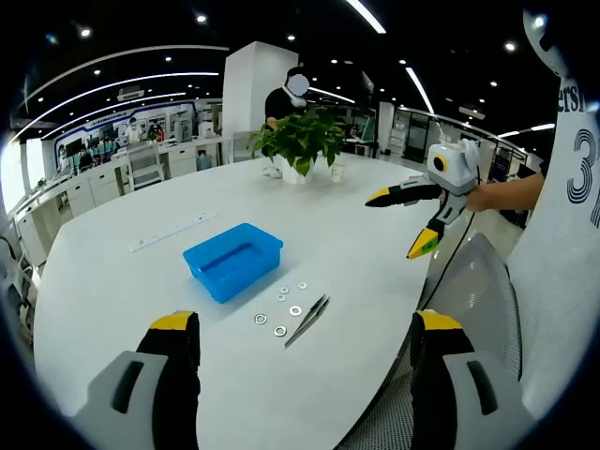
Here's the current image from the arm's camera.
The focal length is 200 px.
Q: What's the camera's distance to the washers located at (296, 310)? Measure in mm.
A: approx. 305 mm
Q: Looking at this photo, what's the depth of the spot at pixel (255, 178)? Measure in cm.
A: approx. 91.1 cm
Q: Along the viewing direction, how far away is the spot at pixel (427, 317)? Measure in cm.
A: approx. 8.3 cm
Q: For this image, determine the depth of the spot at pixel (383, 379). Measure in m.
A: approx. 0.196 m
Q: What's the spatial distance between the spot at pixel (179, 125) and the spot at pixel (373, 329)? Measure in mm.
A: approx. 3617 mm
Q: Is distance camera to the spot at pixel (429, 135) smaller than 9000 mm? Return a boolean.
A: true
